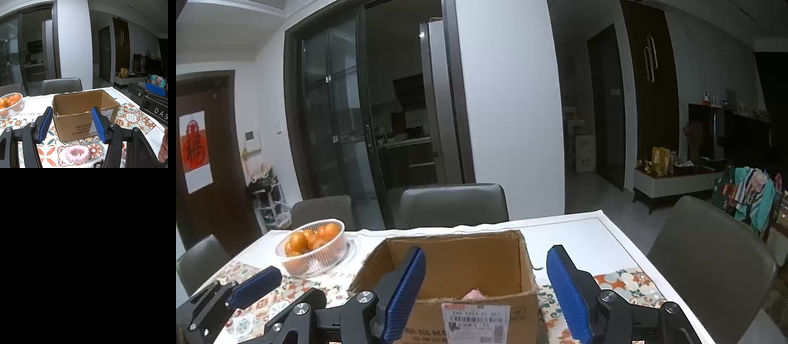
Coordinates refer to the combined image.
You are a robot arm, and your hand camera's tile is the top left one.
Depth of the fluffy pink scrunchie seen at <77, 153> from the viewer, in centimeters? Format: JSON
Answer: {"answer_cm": 23.0}
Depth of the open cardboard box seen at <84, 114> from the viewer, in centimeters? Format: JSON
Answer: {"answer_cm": 24.8}
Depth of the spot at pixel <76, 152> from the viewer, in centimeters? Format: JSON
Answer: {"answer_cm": 21.5}
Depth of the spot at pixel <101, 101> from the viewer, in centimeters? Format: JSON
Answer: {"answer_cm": 42.6}
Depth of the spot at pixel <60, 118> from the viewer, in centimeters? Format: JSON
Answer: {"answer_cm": 23.0}
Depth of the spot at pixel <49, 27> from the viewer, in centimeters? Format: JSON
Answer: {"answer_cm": 125.6}
